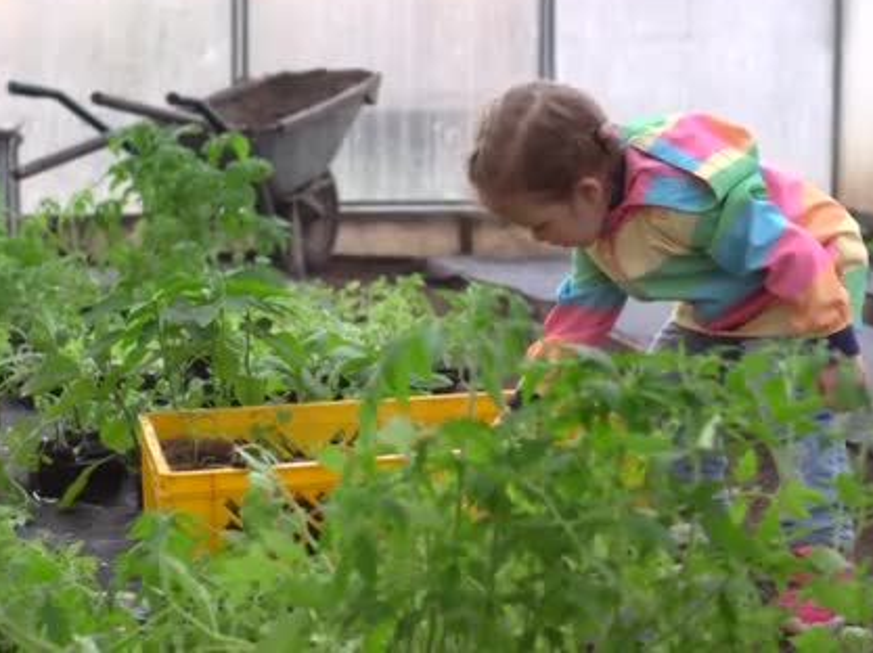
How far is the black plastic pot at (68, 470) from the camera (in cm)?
432.0
